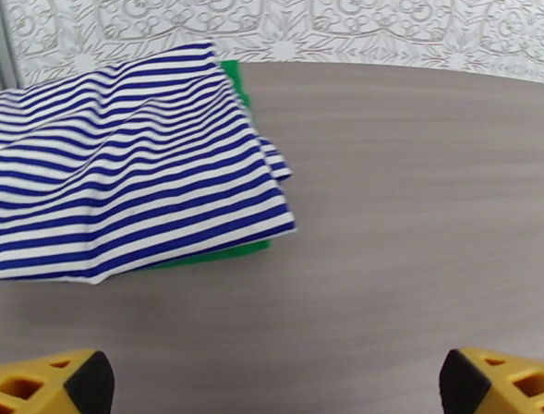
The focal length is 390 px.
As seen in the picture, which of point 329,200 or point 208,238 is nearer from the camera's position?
point 208,238

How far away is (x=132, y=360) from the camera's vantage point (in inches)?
7.21

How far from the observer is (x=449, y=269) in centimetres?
24.2

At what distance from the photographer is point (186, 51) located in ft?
0.977

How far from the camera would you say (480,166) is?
33.0cm

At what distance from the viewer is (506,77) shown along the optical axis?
0.489 m

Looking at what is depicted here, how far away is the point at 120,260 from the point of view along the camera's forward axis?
0.205 meters

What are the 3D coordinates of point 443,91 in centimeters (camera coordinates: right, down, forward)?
(21.8, -14.5, 43.9)

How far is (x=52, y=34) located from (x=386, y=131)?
0.386 meters

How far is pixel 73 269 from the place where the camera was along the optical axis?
0.661 feet

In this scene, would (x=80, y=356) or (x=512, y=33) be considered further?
(x=512, y=33)

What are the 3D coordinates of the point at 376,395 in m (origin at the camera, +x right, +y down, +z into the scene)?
(0.055, 0.098, 0.179)

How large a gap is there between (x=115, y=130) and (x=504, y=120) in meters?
0.436

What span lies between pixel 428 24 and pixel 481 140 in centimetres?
17.3

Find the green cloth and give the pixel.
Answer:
(235, 75)

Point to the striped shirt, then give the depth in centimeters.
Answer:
(113, 190), 22.9 centimeters

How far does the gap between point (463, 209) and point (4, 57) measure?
0.521 metres

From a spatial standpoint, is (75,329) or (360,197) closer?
(75,329)

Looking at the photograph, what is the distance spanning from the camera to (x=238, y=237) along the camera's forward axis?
8.28 inches
